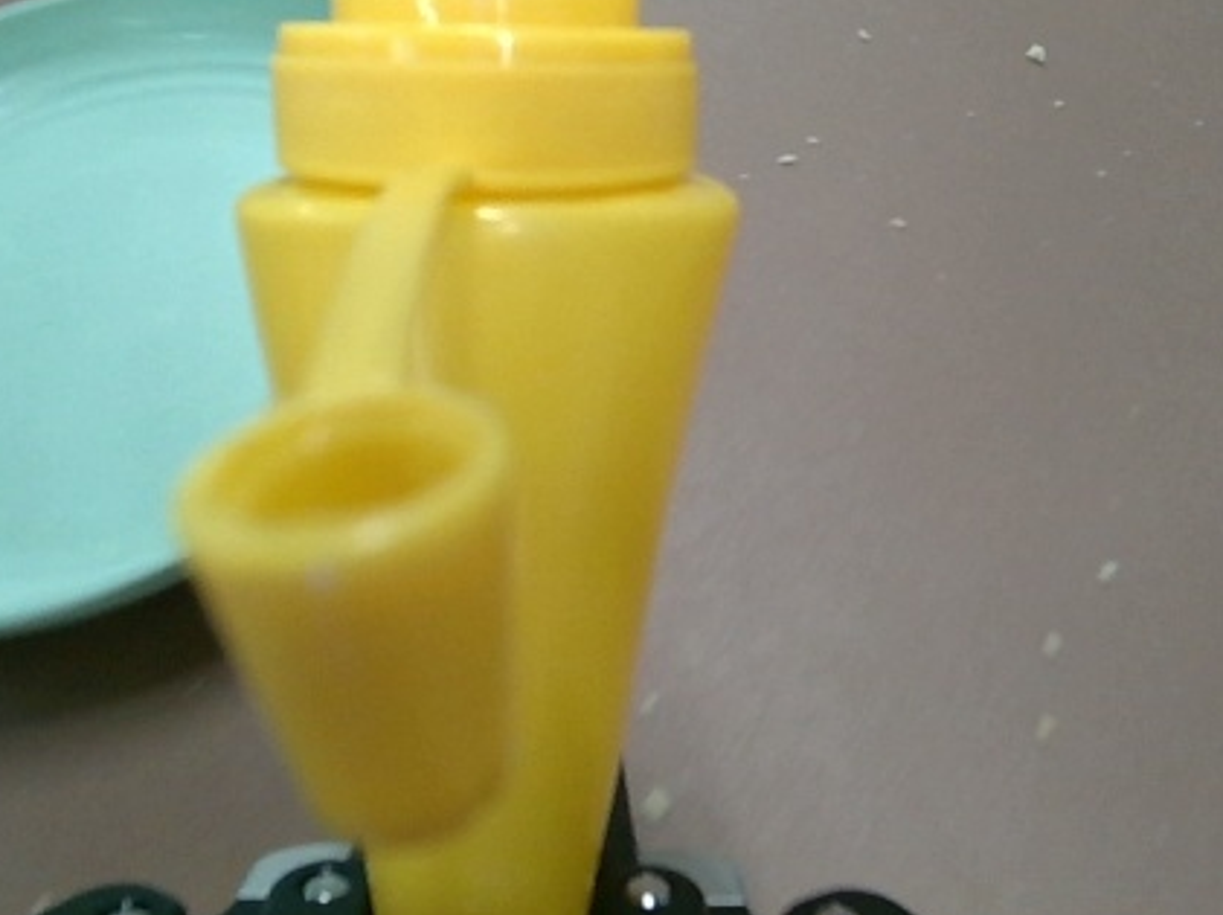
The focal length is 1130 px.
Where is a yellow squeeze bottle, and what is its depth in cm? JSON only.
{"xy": [483, 106], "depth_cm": 7.3}
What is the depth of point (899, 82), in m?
0.299
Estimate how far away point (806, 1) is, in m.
0.324
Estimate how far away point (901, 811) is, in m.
0.188
